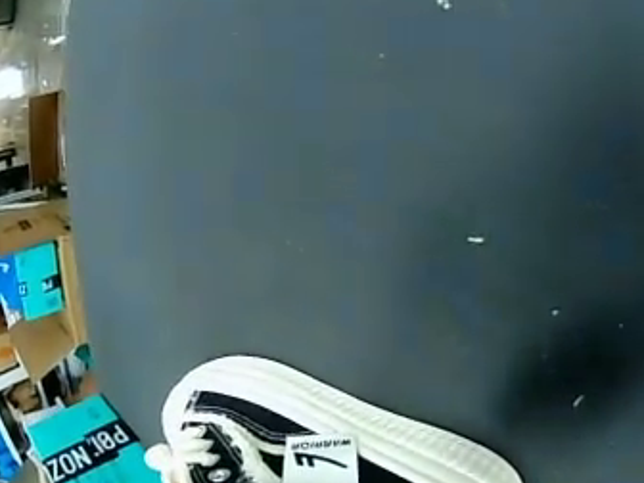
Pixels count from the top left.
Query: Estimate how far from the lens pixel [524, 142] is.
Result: 134 mm.
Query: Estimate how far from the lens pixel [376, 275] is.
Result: 187 mm.
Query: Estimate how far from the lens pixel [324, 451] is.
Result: 168 mm.
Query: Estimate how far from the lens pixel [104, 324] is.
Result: 461 mm.
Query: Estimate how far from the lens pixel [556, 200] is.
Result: 130 mm.
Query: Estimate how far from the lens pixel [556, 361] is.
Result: 135 mm.
